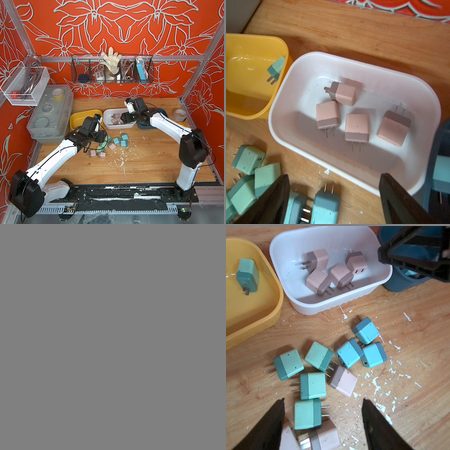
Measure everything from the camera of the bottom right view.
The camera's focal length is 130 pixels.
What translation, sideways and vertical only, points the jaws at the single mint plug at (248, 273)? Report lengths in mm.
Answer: left 139, up 77
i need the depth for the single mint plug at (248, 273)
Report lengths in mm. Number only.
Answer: 238
